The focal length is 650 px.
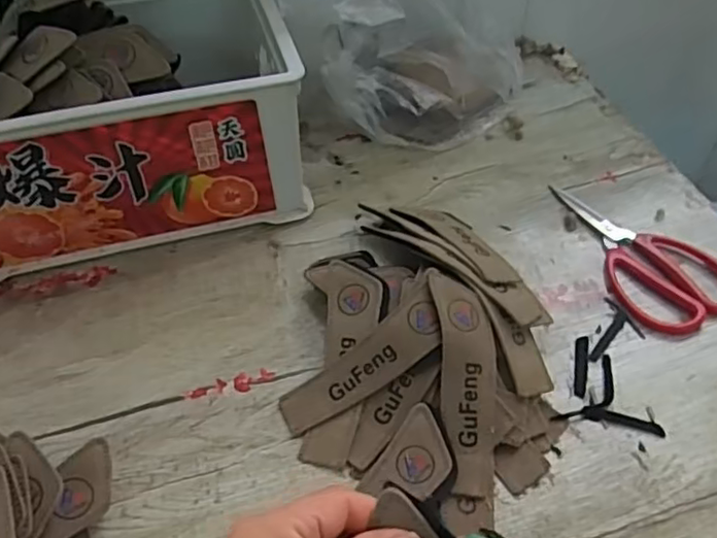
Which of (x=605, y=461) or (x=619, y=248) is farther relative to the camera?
(x=619, y=248)

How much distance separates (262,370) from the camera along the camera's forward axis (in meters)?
0.519

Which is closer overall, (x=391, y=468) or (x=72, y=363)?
(x=391, y=468)

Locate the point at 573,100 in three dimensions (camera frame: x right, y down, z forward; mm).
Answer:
(252, -198, 768)

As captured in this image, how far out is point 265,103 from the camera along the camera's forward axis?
1.779ft

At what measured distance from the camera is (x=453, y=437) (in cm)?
45.7

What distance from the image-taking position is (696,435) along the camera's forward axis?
18.56 inches

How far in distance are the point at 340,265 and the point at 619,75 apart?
3.117ft

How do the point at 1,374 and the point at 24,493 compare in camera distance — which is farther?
the point at 1,374

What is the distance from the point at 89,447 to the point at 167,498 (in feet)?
0.208

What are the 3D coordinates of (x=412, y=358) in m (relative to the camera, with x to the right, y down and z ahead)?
(0.039, 0.065, 0.475)

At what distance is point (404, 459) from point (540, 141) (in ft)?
1.364

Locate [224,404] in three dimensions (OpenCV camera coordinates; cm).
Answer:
(-10.3, 10.4, 50.1)

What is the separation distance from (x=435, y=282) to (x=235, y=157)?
0.215 metres

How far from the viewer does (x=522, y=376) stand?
1.572ft

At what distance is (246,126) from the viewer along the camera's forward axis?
1.829ft

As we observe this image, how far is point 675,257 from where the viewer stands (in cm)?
59.4

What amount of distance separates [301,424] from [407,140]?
339mm

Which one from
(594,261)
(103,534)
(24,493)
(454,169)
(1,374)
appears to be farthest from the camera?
(454,169)

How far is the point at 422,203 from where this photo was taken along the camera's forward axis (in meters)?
0.654

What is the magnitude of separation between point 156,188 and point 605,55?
0.982 m

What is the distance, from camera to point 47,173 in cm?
53.4

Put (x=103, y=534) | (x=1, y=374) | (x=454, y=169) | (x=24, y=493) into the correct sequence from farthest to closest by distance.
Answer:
(x=454, y=169), (x=1, y=374), (x=103, y=534), (x=24, y=493)
